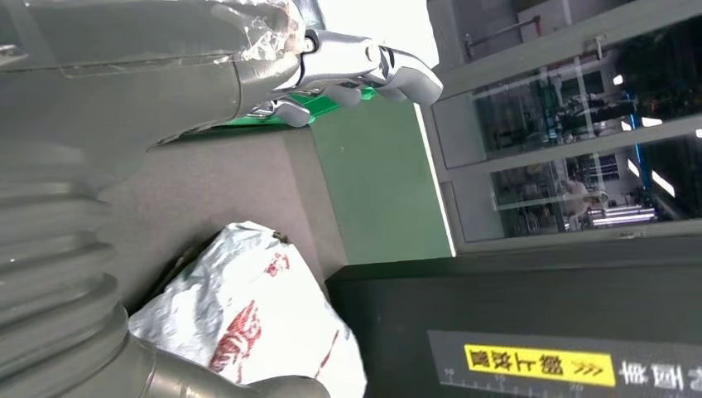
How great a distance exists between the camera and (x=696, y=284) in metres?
0.188

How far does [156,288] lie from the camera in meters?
0.208

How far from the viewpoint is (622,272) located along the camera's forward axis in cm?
20.4

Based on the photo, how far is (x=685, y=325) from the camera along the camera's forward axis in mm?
194

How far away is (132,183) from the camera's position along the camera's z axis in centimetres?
20.7
